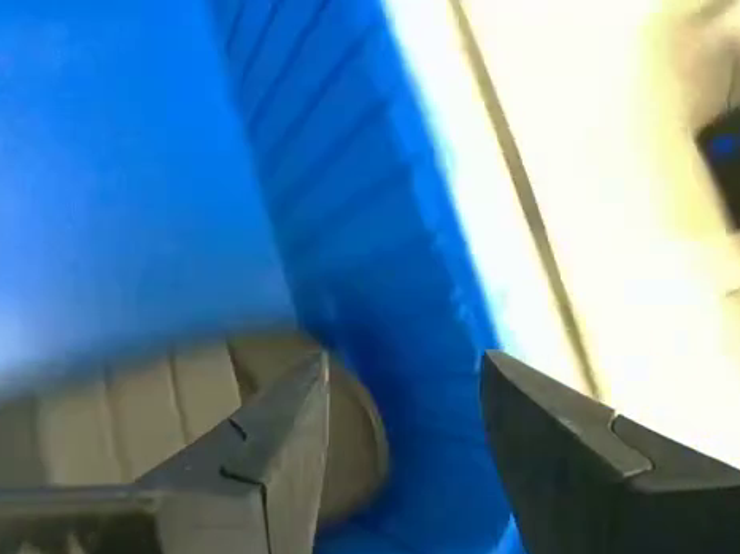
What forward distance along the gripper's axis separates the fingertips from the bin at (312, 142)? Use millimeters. 217 millimeters in the pointing direction.
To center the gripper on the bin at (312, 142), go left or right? Left for the bin at (312, 142).
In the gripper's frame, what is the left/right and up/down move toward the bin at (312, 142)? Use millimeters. It's 43 millimeters to the left and 27 millimeters up in the gripper's frame.
